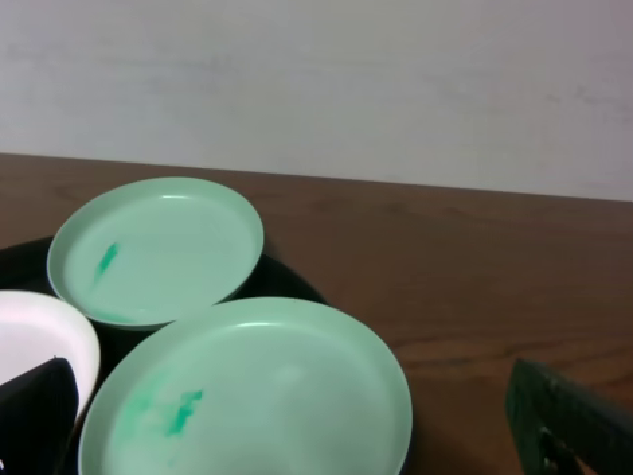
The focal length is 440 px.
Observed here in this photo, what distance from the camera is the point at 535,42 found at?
53.1 cm

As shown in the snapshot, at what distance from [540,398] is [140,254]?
1.176 ft

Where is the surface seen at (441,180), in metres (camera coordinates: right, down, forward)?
(0.172, -0.078, 0.618)

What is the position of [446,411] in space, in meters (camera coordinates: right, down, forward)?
(0.086, 0.116, 0.298)

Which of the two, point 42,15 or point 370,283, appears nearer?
point 370,283

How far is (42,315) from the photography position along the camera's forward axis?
0.308 m

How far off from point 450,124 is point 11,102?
59.2cm

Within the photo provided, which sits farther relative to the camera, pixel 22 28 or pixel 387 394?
pixel 22 28

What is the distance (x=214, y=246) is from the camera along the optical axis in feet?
1.287

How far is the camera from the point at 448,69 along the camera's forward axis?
21.47 inches

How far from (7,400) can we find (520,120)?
622mm

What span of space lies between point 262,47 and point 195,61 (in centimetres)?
8.7

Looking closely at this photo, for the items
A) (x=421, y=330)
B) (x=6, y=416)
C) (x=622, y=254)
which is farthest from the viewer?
(x=622, y=254)

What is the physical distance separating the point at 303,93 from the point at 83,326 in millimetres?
388

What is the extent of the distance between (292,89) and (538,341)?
392 millimetres

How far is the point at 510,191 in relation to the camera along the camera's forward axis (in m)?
0.625

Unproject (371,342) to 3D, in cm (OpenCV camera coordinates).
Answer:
(3.6, 7.0, 29.5)

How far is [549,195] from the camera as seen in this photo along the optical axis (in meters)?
0.627

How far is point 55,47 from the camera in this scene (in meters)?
0.527

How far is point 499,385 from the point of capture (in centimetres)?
32.1

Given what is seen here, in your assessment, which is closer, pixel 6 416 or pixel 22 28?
pixel 6 416

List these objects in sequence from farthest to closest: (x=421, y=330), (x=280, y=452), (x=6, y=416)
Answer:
(x=421, y=330)
(x=280, y=452)
(x=6, y=416)

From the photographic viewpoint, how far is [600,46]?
0.533 m
